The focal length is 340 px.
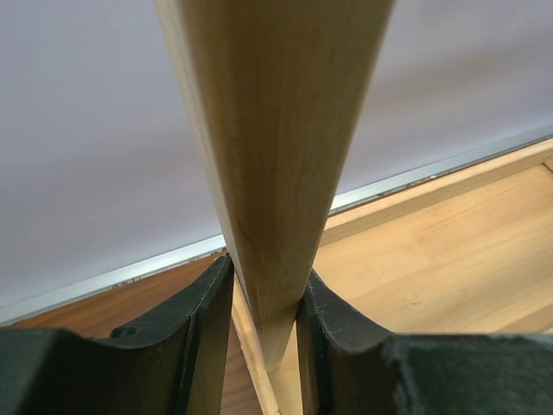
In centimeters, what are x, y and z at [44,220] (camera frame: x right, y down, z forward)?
(-26.0, 1.2, 36.4)

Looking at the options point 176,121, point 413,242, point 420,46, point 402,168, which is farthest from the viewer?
point 402,168

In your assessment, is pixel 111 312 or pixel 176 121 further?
pixel 111 312

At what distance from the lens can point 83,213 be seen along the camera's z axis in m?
0.376

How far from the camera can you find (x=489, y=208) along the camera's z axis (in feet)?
1.654

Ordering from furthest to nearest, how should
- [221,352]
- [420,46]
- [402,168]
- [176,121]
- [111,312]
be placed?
[402,168], [111,312], [420,46], [176,121], [221,352]

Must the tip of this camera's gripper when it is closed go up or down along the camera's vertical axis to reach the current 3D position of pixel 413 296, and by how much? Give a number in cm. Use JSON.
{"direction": "down", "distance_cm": 8.7}

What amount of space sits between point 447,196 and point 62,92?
1.632ft

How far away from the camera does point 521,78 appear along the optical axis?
486 mm

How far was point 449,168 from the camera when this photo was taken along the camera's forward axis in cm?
56.0

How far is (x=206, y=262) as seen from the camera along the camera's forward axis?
1.526ft

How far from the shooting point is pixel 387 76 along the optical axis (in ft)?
1.254

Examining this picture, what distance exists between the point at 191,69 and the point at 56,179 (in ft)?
1.156

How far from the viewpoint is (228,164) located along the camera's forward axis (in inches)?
2.23

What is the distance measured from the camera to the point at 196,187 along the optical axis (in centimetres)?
41.2

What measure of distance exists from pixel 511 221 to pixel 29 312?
2.232ft

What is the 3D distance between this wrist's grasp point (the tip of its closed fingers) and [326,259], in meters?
0.325

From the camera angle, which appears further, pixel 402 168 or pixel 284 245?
pixel 402 168

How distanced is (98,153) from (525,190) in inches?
23.37

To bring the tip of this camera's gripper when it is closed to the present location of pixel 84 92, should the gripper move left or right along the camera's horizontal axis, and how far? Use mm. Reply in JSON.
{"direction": "left", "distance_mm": 152}

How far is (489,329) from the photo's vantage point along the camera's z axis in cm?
41.0

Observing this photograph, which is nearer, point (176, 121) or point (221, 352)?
point (221, 352)

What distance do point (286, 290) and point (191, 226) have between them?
393 mm

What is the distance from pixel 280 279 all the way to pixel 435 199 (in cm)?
47.3

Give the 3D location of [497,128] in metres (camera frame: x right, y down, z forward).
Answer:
(0.372, -0.142, 0.577)

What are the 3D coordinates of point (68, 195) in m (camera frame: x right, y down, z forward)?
(-0.224, -0.015, 0.349)

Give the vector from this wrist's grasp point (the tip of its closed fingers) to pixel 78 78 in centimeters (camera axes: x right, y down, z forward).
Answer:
(-15.1, -12.7, 11.1)
